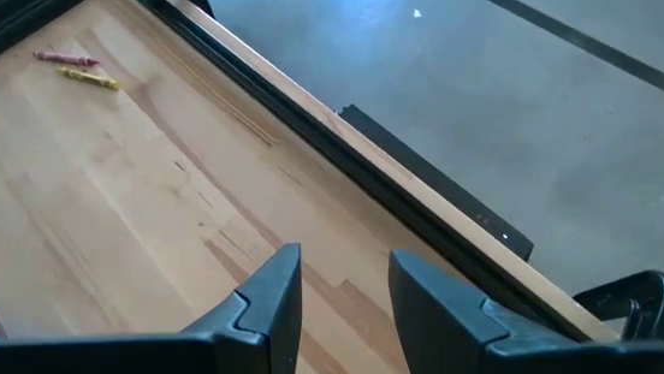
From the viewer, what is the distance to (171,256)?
1.163 ft

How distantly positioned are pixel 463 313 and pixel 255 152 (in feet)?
1.15

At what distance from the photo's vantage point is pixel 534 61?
151.4 centimetres

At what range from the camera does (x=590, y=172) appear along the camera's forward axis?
1.30m

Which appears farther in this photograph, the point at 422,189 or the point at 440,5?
the point at 440,5

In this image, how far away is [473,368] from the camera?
6.3cm

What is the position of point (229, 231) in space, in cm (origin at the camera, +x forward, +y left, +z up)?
(36.2, 9.7, -4.2)

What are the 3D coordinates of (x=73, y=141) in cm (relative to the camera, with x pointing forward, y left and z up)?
(41.9, 28.5, 5.0)

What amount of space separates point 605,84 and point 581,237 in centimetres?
62.7

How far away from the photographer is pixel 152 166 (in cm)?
39.9

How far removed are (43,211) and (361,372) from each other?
1.144 feet

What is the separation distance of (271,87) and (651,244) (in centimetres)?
130.5

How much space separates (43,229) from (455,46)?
1.54 metres

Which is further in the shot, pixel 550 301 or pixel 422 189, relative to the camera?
pixel 422 189

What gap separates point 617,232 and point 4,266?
1456 millimetres

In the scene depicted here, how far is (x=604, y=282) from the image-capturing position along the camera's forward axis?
1142 millimetres

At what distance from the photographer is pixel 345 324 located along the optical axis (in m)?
0.32

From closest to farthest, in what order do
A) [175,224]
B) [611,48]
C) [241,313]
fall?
[241,313] → [175,224] → [611,48]

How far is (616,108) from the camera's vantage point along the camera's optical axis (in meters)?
1.40

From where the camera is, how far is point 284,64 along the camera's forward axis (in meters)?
1.58

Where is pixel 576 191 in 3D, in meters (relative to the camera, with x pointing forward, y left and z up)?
(1.271, -0.783, -0.016)

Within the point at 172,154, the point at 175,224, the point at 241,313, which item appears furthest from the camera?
the point at 172,154
